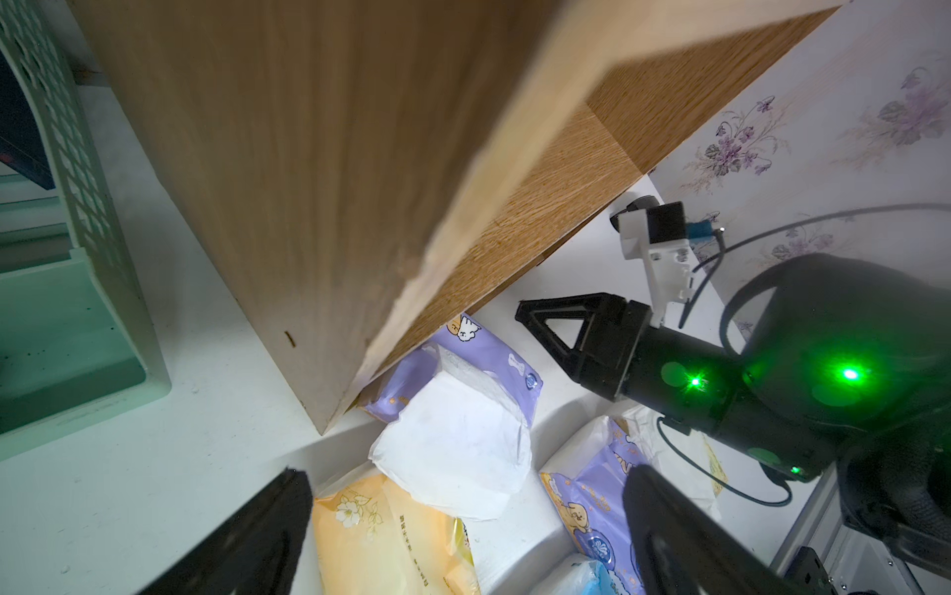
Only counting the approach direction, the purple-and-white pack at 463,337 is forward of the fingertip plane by 17.7 cm.
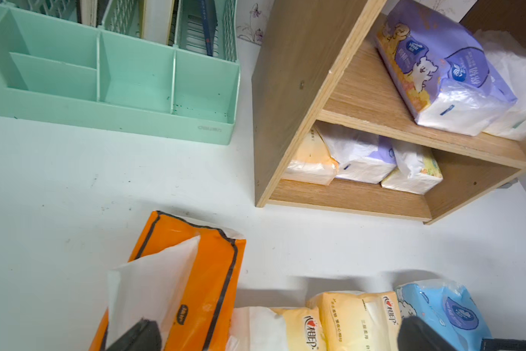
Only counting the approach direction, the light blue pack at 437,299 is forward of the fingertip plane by 16.5 cm.
